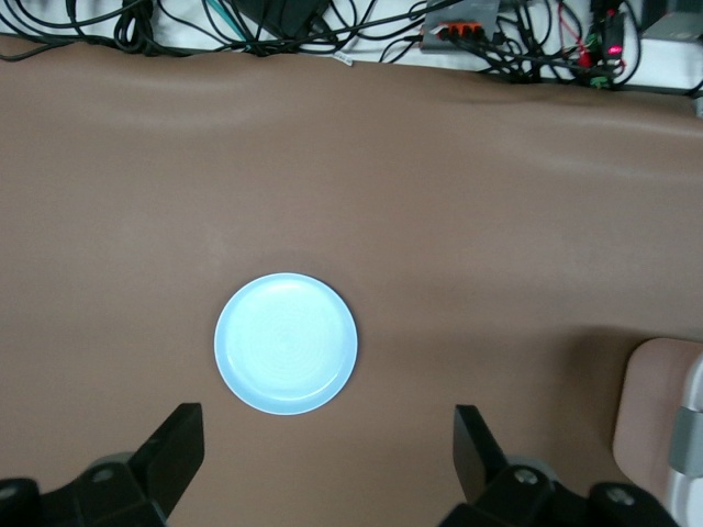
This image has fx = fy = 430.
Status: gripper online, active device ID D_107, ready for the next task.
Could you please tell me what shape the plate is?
Round, like a circle
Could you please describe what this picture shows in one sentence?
A light blue round plate lies on a brown surface between two black gripper fingers, with tangled cables along the top edge and a pink and white object at the lower right.
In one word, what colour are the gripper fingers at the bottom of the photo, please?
Black
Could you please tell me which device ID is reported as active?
D_107
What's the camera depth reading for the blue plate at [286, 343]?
567 millimetres
